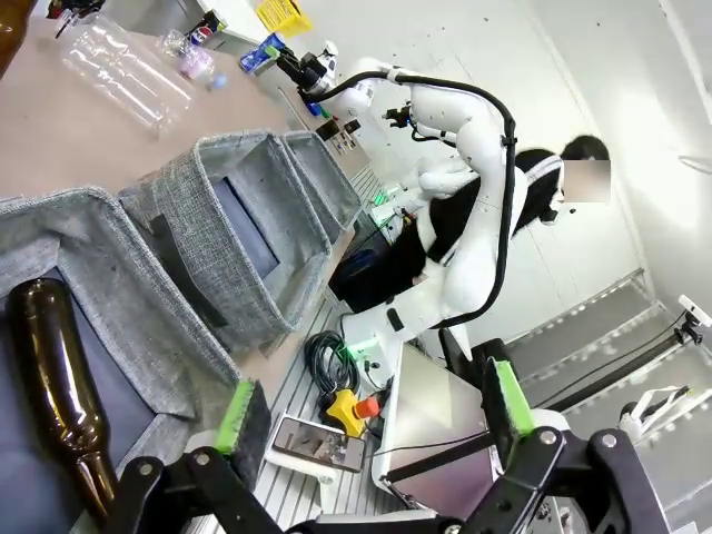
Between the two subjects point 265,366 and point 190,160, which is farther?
point 265,366

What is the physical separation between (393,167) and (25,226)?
331.5cm

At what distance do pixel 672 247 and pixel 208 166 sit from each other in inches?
134.58

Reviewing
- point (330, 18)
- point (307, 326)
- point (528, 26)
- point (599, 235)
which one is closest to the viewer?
point (307, 326)

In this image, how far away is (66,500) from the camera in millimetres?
191

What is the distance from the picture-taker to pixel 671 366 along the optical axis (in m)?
2.418

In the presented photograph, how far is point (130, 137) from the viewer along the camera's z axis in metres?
0.440

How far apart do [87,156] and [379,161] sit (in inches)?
125.23

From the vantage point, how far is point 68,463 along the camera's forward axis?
0.613ft

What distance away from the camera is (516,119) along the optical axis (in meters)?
3.049

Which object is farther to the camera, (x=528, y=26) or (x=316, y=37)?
(x=316, y=37)

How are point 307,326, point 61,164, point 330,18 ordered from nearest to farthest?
point 61,164, point 307,326, point 330,18

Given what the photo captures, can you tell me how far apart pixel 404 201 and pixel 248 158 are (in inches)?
59.53

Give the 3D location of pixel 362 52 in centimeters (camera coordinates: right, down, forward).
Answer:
(4.9, -185.4, 304.9)

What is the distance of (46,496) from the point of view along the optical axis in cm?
17.8

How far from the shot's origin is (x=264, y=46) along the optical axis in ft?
3.002

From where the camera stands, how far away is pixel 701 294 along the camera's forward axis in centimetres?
231.0

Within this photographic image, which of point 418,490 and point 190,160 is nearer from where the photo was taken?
point 190,160

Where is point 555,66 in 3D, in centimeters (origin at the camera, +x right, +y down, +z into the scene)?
(166.9, -173.3, 277.6)

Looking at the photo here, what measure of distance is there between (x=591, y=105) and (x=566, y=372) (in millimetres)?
2258

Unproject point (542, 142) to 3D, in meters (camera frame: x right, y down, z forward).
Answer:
(1.595, -1.116, 3.083)

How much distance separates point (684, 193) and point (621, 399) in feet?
5.289

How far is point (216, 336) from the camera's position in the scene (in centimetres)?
40.5
